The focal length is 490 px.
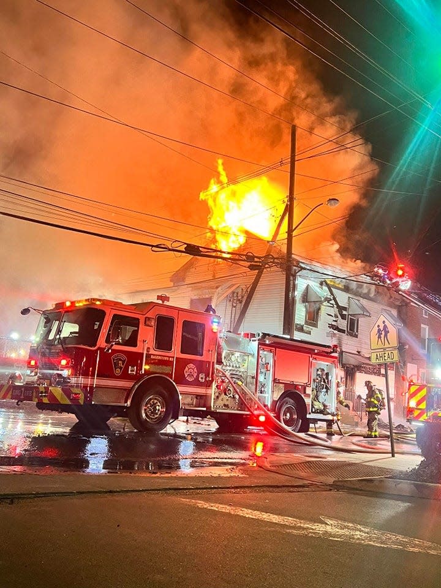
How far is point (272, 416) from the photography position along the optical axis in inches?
419

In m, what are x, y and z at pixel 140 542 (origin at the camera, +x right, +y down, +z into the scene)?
(-0.53, 1.64, 3.24)

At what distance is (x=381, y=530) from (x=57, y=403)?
5.92 meters

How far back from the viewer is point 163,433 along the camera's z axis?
9.45 m

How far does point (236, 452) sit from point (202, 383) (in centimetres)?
216

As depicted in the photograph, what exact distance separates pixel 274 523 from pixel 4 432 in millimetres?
5312

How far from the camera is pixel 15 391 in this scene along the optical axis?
842 centimetres

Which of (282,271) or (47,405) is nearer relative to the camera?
(47,405)

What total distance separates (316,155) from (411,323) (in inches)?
524

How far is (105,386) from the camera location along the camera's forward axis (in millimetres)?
8469

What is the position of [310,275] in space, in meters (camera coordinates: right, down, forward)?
(3.81, -0.76, 20.80)

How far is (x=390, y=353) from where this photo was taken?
8609mm

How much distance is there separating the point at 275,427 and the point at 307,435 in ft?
3.06

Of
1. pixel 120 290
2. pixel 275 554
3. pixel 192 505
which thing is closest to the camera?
pixel 275 554

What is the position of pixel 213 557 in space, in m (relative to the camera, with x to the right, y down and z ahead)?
(-0.04, 1.64, 3.06)

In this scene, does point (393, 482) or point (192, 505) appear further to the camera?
point (393, 482)

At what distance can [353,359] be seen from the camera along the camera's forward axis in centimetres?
2231

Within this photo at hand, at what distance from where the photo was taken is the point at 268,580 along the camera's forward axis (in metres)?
2.79

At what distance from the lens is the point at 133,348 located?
897 centimetres

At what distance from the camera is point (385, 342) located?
8.77m

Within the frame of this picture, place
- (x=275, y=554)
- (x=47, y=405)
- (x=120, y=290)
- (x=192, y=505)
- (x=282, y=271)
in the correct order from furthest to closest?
(x=120, y=290) > (x=282, y=271) > (x=47, y=405) > (x=192, y=505) > (x=275, y=554)

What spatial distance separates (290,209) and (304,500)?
12.0 m

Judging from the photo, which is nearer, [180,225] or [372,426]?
[372,426]
